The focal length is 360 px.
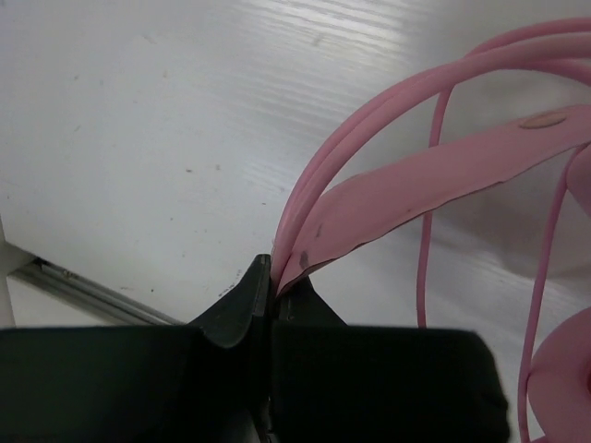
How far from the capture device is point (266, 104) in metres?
0.235

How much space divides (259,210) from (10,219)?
284 mm

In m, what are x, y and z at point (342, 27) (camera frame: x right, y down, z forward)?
(0.026, -0.111, 0.202)

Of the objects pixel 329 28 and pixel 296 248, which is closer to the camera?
pixel 296 248

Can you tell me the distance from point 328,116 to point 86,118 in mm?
196

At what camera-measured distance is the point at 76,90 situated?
276mm

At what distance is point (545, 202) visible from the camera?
0.681 ft

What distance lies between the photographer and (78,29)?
253 mm

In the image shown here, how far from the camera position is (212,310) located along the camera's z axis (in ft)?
0.299

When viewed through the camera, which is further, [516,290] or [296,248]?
[516,290]

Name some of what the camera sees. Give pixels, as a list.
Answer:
- thin pink cord (424, 249)

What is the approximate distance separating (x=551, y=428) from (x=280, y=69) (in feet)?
0.754

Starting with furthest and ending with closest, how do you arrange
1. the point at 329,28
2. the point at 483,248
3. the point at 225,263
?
the point at 225,263, the point at 483,248, the point at 329,28

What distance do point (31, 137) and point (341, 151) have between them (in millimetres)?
319

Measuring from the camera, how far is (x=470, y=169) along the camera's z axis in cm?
10.3

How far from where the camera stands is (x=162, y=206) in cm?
29.8

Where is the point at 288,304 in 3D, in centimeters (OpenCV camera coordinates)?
(-0.2, 2.1, 9.5)

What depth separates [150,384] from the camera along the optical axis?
32mm
